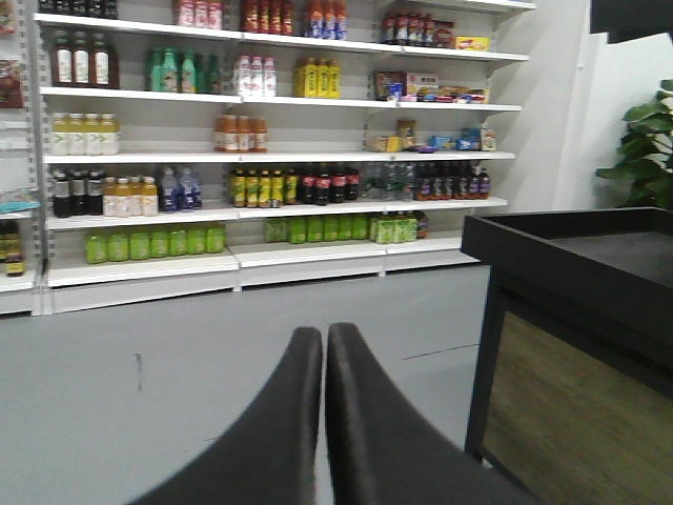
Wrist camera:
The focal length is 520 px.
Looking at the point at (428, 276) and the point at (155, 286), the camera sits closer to the point at (155, 286).
